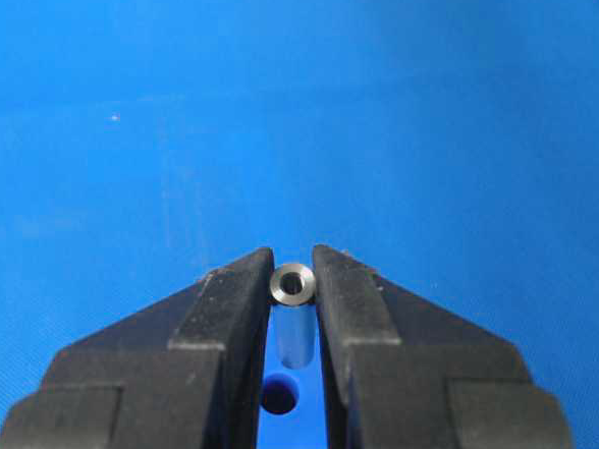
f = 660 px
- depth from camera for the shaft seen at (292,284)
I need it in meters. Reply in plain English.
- The distance between the lens and the shaft seen at (292,284) is 0.155 m.
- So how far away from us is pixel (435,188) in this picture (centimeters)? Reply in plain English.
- From where the picture was taken, pixel (435,188) is about 31.3 cm away.
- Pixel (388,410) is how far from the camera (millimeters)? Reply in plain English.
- The estimated depth of pixel (388,410) from the camera is 74 mm.
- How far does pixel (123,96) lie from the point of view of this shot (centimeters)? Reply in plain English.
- The distance from the camera to pixel (123,96) is 33.4 cm.
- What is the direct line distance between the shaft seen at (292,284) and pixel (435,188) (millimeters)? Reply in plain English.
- The distance from the shaft seen at (292,284) to pixel (435,188) is 174 mm.
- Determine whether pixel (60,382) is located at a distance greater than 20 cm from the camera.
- no
